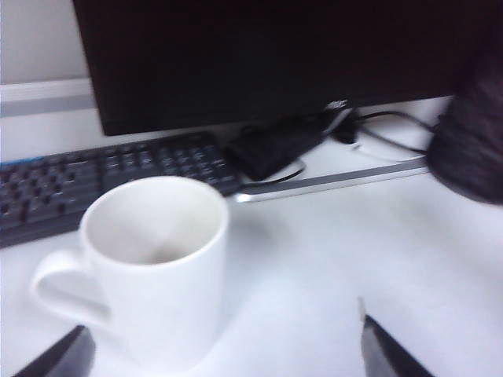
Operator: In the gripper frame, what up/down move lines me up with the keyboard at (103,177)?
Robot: down 104 millimeters
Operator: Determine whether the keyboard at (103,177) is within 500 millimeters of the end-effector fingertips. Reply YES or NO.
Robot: YES
